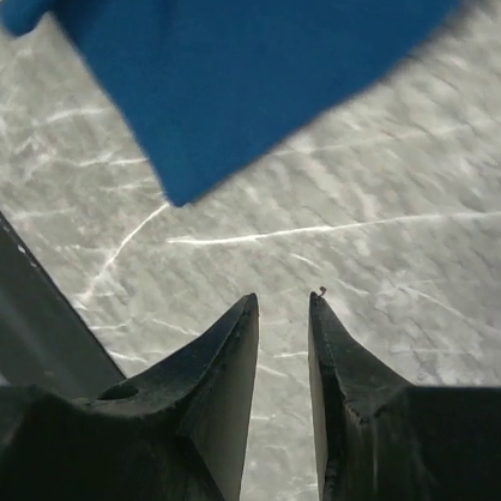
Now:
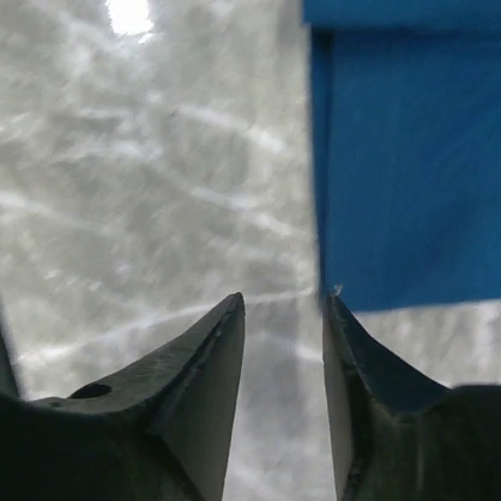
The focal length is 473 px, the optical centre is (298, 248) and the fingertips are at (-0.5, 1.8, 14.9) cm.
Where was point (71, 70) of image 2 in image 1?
[1, 131]
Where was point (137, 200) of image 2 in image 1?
[63, 186]
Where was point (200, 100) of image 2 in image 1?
[51, 109]
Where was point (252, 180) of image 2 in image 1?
[100, 141]
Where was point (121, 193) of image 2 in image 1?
[55, 185]
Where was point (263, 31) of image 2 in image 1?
[48, 49]
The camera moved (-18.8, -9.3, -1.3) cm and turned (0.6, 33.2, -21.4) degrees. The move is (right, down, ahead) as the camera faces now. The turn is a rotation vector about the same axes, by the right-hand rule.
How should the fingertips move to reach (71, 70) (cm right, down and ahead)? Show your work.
Match in image 1: (1, 131)
Lens distortion: small
With the camera's turn undone = (1, 131) rotated by (-0.6, -33.2, 21.4) degrees = (-534, -235)
Disparity in x = -534 - 71 = -605 px
Pixels from centre = -534 - 298 = -832 px
Depth = (focal length * move right - pixels from centre * move ahead) / disparity = (473 * (-18.8) - (-832) * (-1.3)) / (-605) = (-8892.4 - 1081.6) / (-605) = -9974 / (-605) = 16.5 cm
Right of the camera = (x - centre x) * depth / focal length = (71 - 298) * 16.5 / 473 = -7.9 cm
Down from the camera = (y - centre y) * depth / focal length = (70 - 248) * 16.5 / 473 = -6.2 cm
Offset = (right, down, depth) - fingertips = (-7.9, -6.2, 16.5) - (-0.5, 1.8, 14.9) = (-7.4, -8.0, 1.6) cm
Between the fingers? no
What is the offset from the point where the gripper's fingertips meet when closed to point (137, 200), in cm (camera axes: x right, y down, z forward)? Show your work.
Match in image 1: (63, 186)
Lens distortion: small
With the camera's turn undone = (63, 186) rotated by (-0.6, -33.2, 21.4) degrees = (-405, -65)
Disparity in x = -405 - 137 = -542 px
Pixels from centre = -405 - 298 = -703 px
Depth = (focal length * move right - pixels from centre * move ahead) / disparity = (473 * (-18.8) - (-703) * (-1.3)) / (-542) = (-8892.4 - 913.9) / (-542) = -9806.3 / (-542) = 18.1 cm
Right of the camera = (x - centre x) * depth / focal length = (137 - 298) * 18.1 / 473 = -6.2 cm
Down from the camera = (y - centre y) * depth / focal length = (200 - 248) * 18.1 / 473 = -1.8 cm
Offset = (right, down, depth) - fingertips = (-6.2, -1.8, 18.1) - (-0.5, 1.8, 14.9) = (-5.7, -3.6, 3.2) cm
Between the fingers? no
